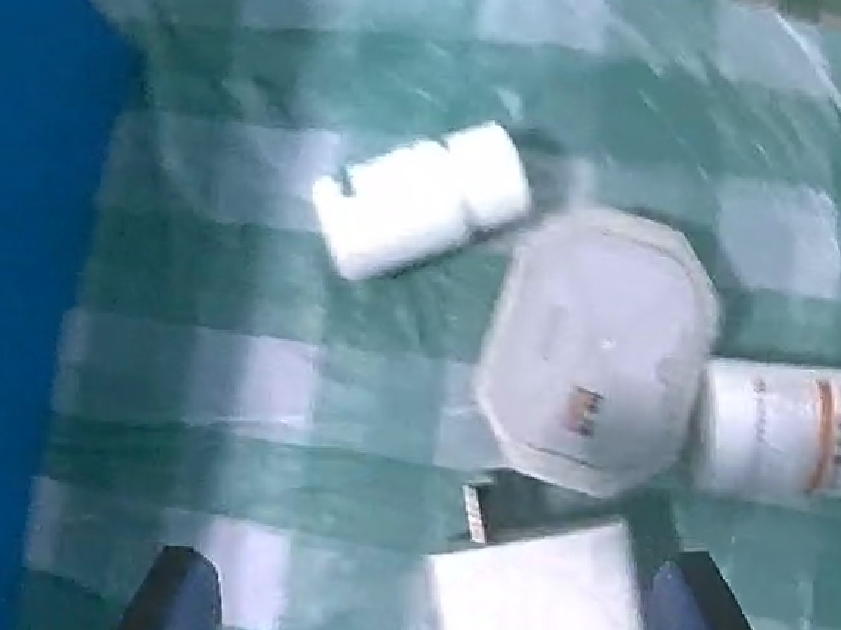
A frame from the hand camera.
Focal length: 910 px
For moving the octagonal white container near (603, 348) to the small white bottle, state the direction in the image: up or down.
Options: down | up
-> up
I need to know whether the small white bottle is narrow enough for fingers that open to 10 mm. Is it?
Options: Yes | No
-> No
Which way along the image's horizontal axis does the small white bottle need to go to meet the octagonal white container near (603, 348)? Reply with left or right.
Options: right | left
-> right
